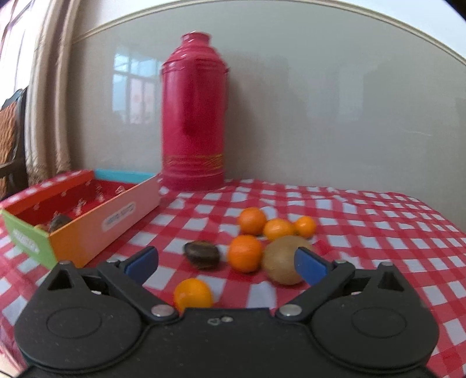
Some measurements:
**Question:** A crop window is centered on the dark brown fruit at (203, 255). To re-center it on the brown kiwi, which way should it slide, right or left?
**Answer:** right

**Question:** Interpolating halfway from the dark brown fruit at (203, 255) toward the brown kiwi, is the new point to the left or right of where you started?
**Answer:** right

